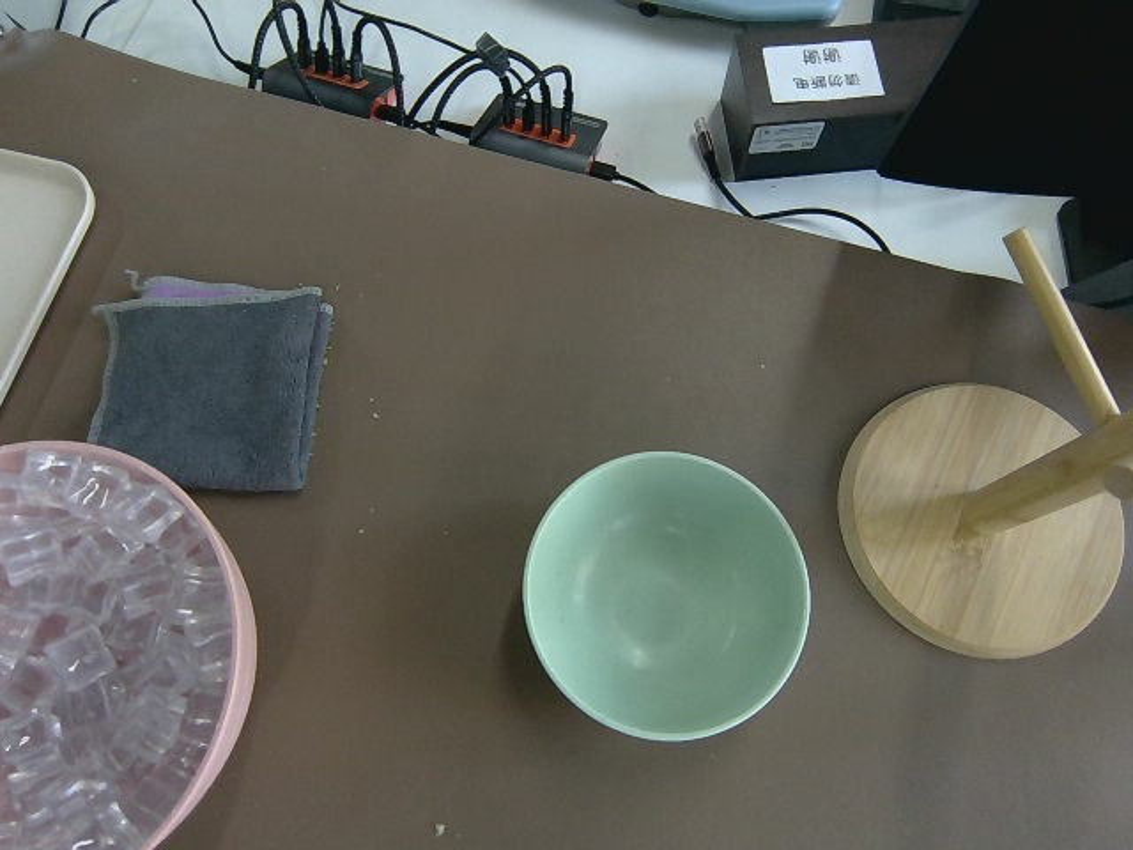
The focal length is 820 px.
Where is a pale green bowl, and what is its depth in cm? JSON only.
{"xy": [666, 592], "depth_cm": 42.8}
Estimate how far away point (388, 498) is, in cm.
46.0
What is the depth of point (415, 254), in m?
0.507
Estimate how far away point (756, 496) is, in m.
0.398
